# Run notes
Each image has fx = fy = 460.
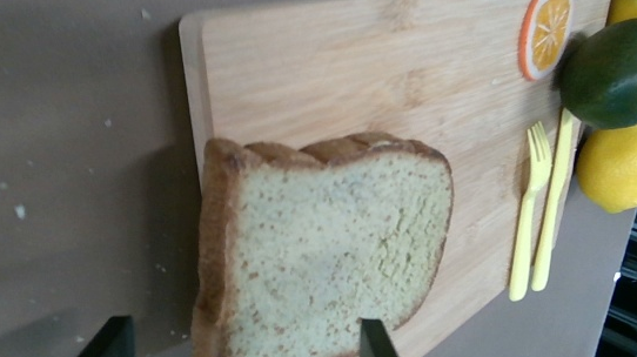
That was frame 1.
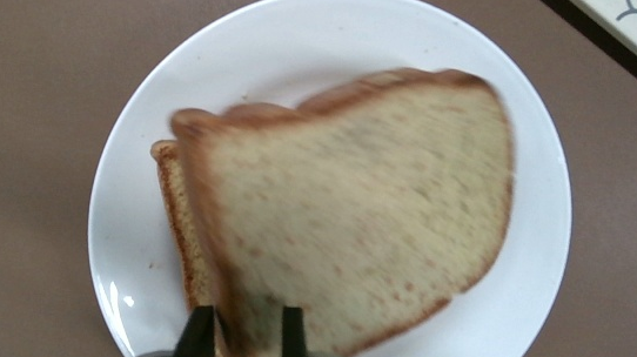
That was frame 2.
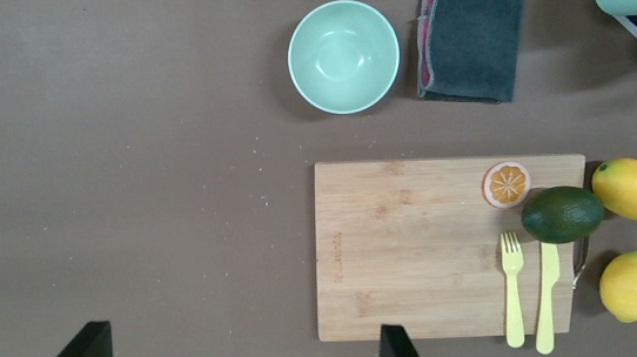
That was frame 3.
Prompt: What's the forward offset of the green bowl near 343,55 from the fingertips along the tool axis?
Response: I'd say 39 cm.

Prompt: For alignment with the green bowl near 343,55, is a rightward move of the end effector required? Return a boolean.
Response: True

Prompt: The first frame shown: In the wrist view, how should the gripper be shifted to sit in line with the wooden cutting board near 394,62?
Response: Roughly 6 cm right and 10 cm up.

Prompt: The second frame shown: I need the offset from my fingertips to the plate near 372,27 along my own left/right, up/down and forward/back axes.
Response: About 5 cm right, 12 cm up and 5 cm forward.

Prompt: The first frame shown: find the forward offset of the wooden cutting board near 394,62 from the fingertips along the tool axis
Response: 5 cm or so.

